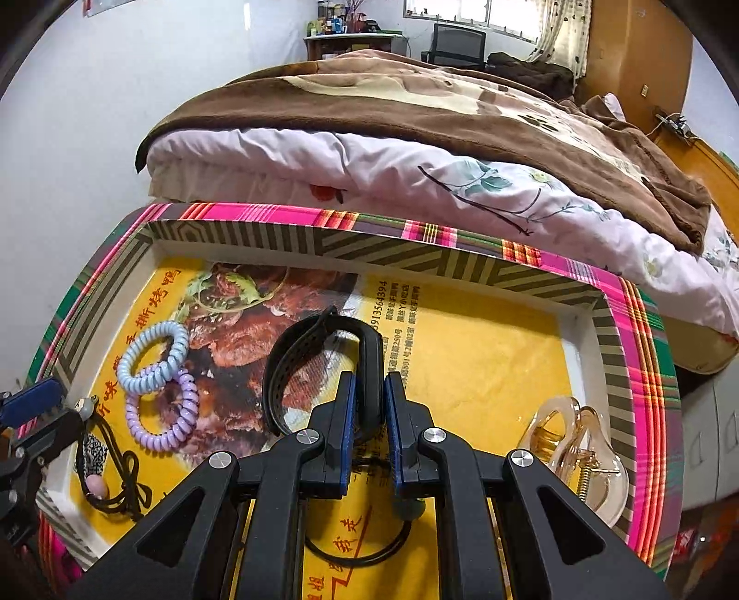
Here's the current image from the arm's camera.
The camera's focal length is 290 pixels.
* **the point at (x=520, y=397) depth:** 13 centimeters
* **the point at (x=461, y=518) depth:** 5 centimeters
* **the point at (x=378, y=153) depth:** 39 centimeters
* **the point at (x=228, y=142) depth:** 43 centimeters
* **the point at (x=225, y=204) depth:** 23 centimeters
